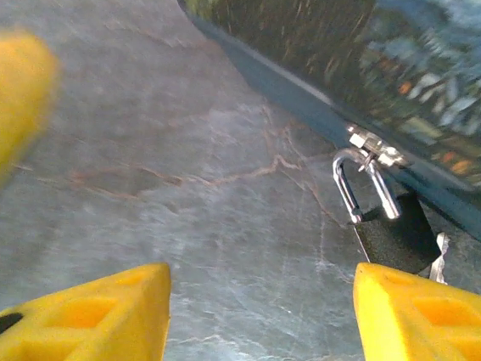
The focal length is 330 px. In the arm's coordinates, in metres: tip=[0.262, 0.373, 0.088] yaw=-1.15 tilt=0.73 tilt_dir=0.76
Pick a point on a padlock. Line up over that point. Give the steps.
Padlock: at (394, 228)
Spot straight below the gripper: (303, 259)
Error right in the picture ≈ 0.039 m
Error up in the picture ≈ 0.014 m
Picture right, in the arm's axes = (cos(yaw), sin(yaw)) = (cos(-1.15), sin(-1.15)) = (0.408, -0.913)
Picture up, in the arm's axes = (-sin(yaw), cos(yaw)) = (0.913, 0.408)
Move = error right × picture right + error up × picture up = 0.039 × (0.408, -0.913) + 0.014 × (0.913, 0.408) = (0.029, -0.030) m
Target = tip + move = (0.262, 0.373) + (0.029, -0.030) = (0.291, 0.343) m
Length of the move = √(0.029² + (-0.030)²) = 0.042 m
Lined up before moving (within 0.02 m)? 0.042 ≥ 0.02, so no
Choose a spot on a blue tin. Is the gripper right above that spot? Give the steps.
Blue tin: at (343, 30)
Spot straight below the gripper: (303, 259)
Error right in the picture ≈ 0.027 m
Error up in the picture ≈ 0.069 m
Picture right, in the arm's axes = (cos(yaw), sin(yaw)) = (cos(-1.15), sin(-1.15)) = (0.408, -0.913)
Picture up, in the arm's axes = (-sin(yaw), cos(yaw)) = (0.913, 0.408)
Move = error right × picture right + error up × picture up = 0.027 × (0.408, -0.913) + 0.069 × (0.913, 0.408) = (0.074, 0.004) m
Target = tip + move = (0.262, 0.373) + (0.074, 0.004) = (0.336, 0.377) m
Length of the move = √(0.074² + 0.004²) = 0.074 m
Lined up (within 0.02 m)? 0.074 ≥ 0.02, so no
